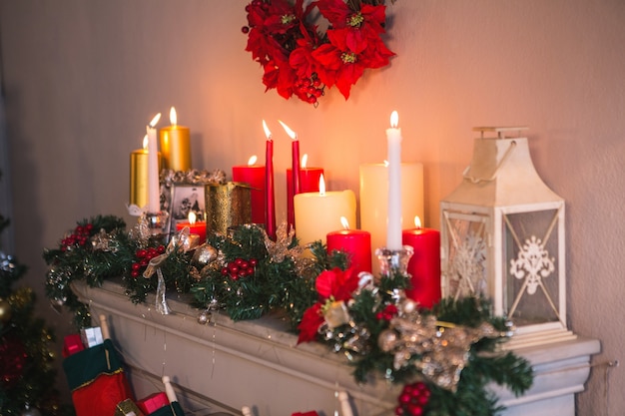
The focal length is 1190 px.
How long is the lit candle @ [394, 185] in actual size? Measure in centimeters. I'd put the lit candle @ [394, 185] at 22.6 cm.
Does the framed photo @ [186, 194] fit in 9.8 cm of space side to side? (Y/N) N
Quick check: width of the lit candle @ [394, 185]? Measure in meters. 0.020 m wide.
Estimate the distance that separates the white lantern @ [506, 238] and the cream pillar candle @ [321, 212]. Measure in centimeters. The distance is about 42.8 cm.
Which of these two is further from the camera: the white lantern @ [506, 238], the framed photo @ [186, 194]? Farther: the framed photo
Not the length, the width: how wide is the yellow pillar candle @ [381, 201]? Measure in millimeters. I'd say 125 mm.
